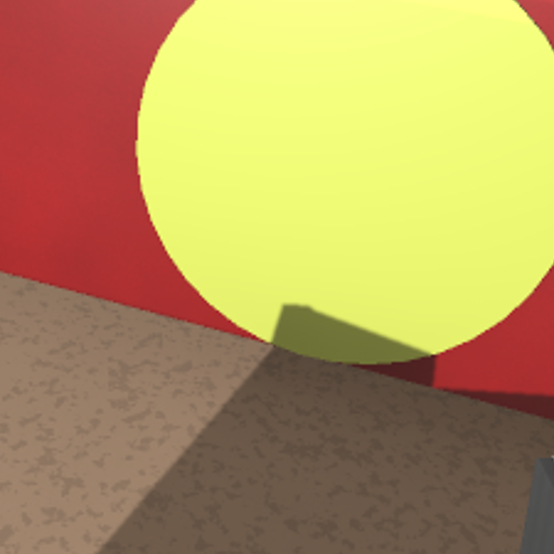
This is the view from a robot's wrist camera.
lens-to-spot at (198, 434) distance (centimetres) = 17.9
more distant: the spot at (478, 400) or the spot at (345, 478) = spot at (478, 400)
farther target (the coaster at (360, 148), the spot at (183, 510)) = coaster at (360, 148)
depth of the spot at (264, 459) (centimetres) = 17.6
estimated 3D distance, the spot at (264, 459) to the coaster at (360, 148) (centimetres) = 6.9
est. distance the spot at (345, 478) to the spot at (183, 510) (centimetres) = 3.5
